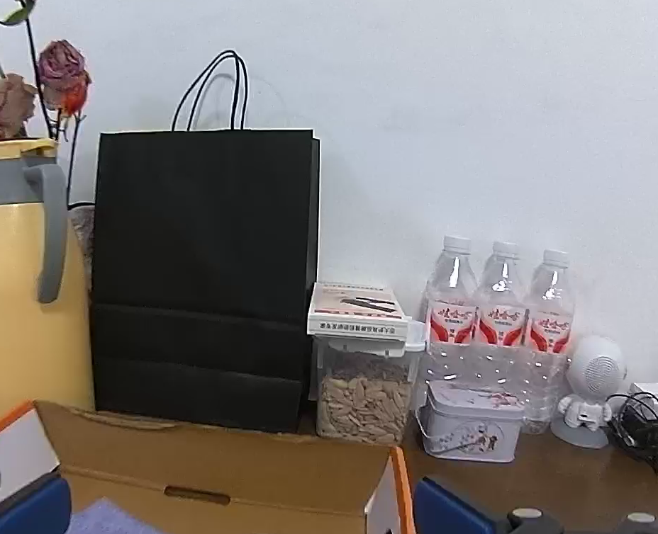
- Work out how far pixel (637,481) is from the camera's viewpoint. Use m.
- 0.491 m
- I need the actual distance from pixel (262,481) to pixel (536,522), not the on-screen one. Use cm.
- 36.1 cm
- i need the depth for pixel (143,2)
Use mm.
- 627 mm
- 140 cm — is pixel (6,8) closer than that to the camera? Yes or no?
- yes
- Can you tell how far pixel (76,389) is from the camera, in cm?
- 47.3 cm
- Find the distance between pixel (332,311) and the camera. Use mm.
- 508 mm
